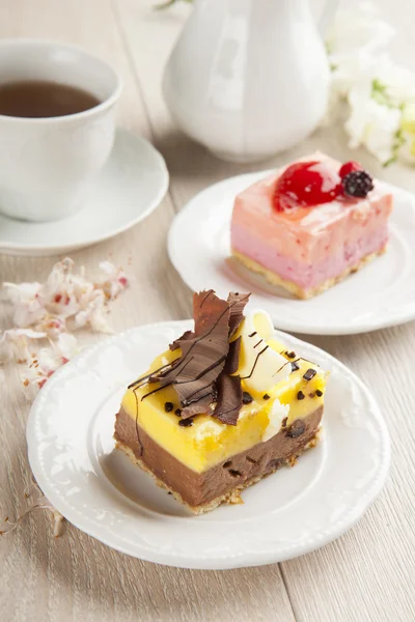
How wide is the chocolate cake slice at column 220, row 406, so I know how far to open the claw?
A: 46 millimetres
B: 76 millimetres
B
How wide is the pink cake slice at column 308, row 234, so I know how far to open the claw?
A: 164 millimetres
B: 78 millimetres
B
As seen in the photo, which lies farther from the camera: the round white plate at column 155, row 511 or the pink cake slice at column 308, row 234?
A: the pink cake slice
B: the round white plate
A
Guess how far the chocolate cake slice at column 220, row 406 is from the lens.
A: 586 millimetres
B: 245 millimetres
C: 158 millimetres
D: 379 millimetres
A
Please report the distance between the lens and the chocolate shaving at column 208, row 360.
A: 289 millimetres
B: 596 millimetres
B
